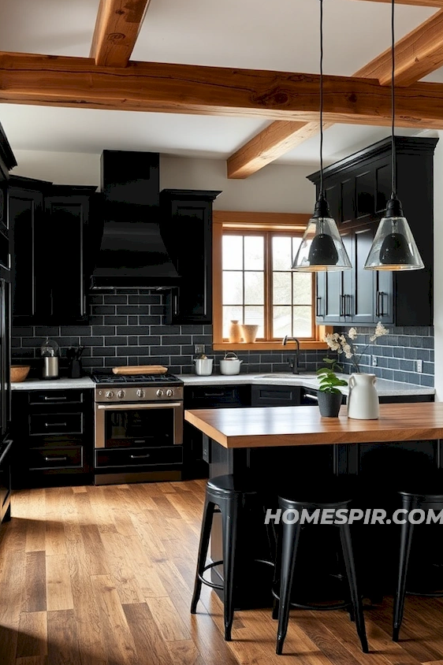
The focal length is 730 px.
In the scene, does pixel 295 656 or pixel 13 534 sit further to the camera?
pixel 13 534

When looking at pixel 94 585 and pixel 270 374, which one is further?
pixel 270 374

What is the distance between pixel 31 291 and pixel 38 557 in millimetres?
2689

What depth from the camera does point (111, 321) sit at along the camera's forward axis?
6.91 meters

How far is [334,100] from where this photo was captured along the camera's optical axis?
422cm

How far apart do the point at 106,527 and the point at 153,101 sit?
2.81 meters

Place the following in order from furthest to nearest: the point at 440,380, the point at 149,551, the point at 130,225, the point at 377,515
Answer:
the point at 130,225
the point at 440,380
the point at 149,551
the point at 377,515

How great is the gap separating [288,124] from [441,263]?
1512mm

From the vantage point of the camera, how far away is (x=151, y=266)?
6.44 m

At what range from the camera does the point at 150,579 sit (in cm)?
397

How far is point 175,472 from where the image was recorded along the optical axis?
637 cm

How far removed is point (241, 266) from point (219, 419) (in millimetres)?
3763

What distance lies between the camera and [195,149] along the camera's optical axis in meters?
6.62

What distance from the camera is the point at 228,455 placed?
3.59 meters

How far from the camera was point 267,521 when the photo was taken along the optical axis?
3.55 metres

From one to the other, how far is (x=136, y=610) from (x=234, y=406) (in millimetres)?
3184

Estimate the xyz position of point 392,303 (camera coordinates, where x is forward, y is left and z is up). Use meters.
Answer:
(5.39, -1.27, 0.21)

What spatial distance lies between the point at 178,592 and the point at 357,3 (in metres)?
3.09

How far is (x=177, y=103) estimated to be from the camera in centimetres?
398

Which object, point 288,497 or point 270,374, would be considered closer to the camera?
point 288,497

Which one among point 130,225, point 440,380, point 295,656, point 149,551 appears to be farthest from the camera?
point 130,225

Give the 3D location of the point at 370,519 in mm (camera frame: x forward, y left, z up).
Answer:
(3630, -741, -934)

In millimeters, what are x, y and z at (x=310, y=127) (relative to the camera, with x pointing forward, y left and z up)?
(5008, -608, 1409)
